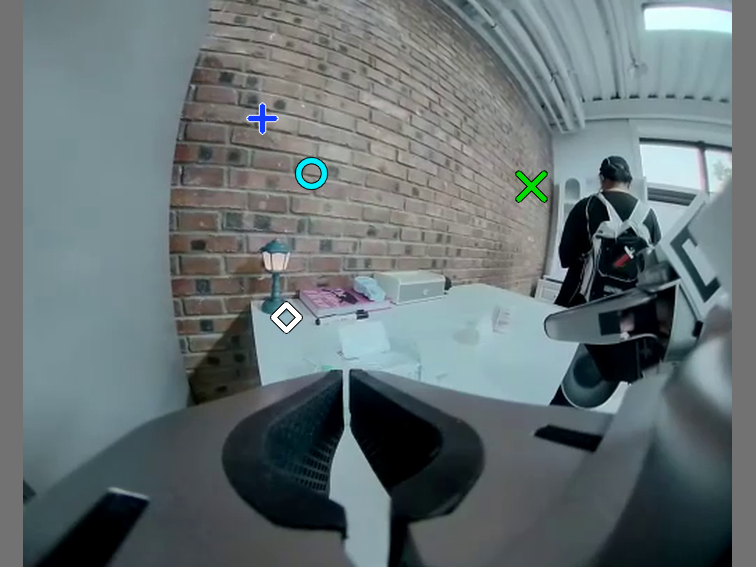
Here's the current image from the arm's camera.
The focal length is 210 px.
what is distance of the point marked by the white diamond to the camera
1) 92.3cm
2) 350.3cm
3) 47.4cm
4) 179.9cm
3

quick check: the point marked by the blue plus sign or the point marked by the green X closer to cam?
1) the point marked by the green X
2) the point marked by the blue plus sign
2

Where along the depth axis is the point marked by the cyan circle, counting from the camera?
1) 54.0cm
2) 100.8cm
1

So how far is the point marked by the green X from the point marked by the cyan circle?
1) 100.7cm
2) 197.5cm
2

